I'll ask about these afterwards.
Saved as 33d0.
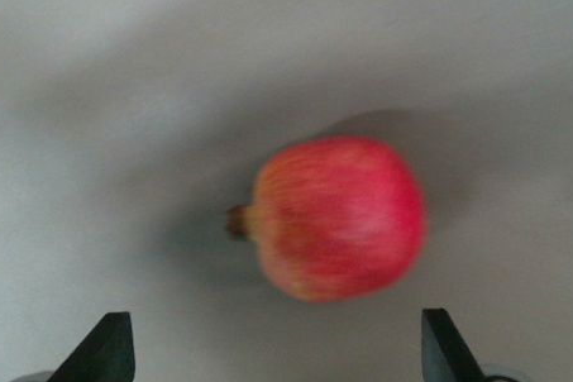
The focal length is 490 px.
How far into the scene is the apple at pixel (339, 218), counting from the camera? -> Roughly 19.2 centimetres
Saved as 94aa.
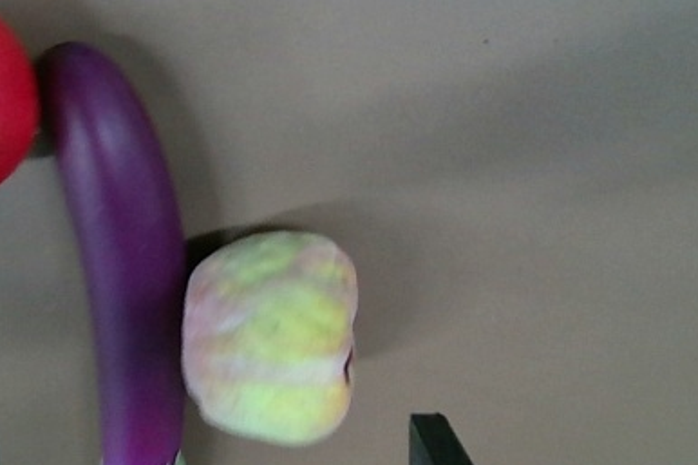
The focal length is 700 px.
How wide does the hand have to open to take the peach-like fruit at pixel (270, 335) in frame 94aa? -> Roughly 6.1 centimetres
